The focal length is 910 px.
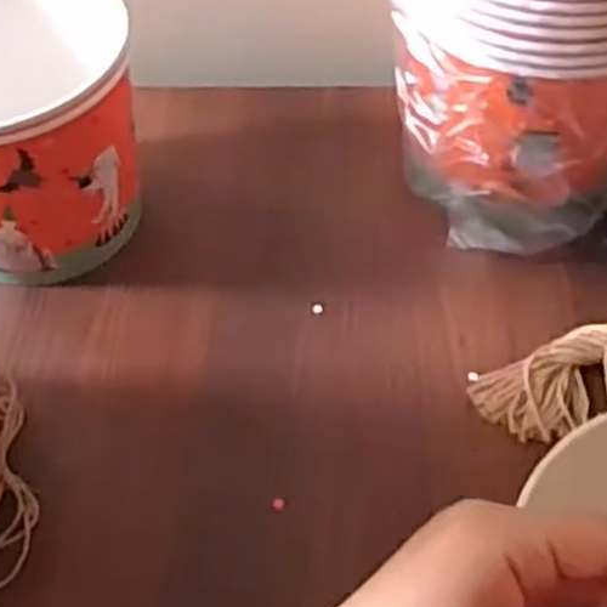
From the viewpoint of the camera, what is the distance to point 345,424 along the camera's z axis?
511 mm

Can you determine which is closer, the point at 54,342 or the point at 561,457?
the point at 561,457

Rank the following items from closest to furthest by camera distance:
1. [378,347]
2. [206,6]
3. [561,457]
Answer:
[561,457] → [378,347] → [206,6]

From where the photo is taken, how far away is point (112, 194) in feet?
1.84

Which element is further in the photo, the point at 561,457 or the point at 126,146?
the point at 126,146

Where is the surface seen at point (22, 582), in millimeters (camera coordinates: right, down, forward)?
(-146, 144, 459)

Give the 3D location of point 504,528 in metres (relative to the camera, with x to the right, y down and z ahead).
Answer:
(0.054, 0.061, 0.245)

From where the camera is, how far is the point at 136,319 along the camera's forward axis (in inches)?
22.37

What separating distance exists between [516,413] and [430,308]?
0.09m

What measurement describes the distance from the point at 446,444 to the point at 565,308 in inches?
4.83

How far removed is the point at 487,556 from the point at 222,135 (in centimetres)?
49.9

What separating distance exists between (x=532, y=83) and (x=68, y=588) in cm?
36.1

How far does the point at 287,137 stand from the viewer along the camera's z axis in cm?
68.7

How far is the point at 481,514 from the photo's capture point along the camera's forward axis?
9.92 inches

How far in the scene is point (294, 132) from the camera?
688mm

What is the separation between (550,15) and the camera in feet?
1.50

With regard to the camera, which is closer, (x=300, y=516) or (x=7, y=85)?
(x=300, y=516)

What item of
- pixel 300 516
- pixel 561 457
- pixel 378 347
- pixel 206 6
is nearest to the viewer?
pixel 561 457

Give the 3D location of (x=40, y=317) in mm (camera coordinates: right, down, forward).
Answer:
(-169, 9, 574)

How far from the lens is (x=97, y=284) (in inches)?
23.13

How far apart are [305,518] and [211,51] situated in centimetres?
50.0

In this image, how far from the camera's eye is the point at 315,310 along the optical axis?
0.56 meters

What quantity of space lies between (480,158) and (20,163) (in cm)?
26.4
